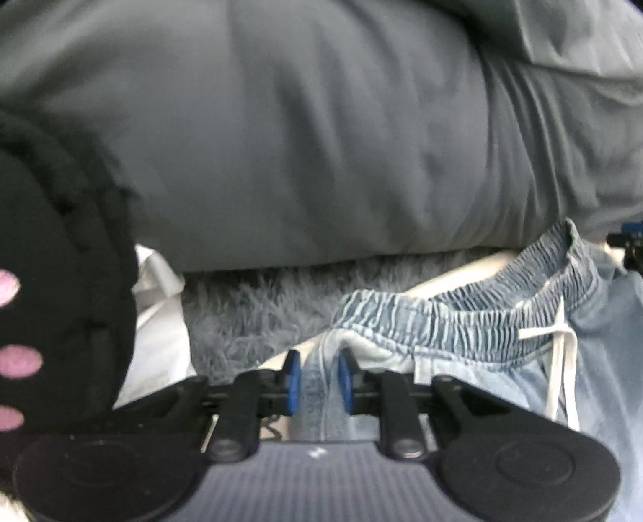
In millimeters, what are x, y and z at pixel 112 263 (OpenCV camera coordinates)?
(-88, -1, 109)

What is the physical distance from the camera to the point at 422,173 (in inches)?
7.02

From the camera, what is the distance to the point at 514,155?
0.199m

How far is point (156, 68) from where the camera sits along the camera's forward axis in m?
0.099

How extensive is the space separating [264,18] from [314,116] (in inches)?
2.18

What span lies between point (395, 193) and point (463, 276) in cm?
13.4

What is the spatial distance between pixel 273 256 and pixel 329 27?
139 millimetres

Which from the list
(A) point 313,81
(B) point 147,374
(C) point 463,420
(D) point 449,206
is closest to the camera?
(C) point 463,420

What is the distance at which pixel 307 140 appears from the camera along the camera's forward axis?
144 millimetres

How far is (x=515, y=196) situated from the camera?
0.222 meters

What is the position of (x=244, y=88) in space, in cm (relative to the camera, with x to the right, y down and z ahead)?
(-3.4, -7.7, 12.1)

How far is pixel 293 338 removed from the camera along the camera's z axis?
0.675 ft

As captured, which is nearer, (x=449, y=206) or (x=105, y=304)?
(x=105, y=304)

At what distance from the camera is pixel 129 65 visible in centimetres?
9.3

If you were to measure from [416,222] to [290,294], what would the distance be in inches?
4.03

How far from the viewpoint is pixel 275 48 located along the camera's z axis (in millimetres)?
114

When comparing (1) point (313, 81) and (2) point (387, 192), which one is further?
(2) point (387, 192)

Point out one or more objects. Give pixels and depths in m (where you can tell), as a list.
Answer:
- white drawstring [559,357]
- fuzzy grey blanket [258,307]: 0.216 m
- big grey pillow [321,135]: 0.144 m
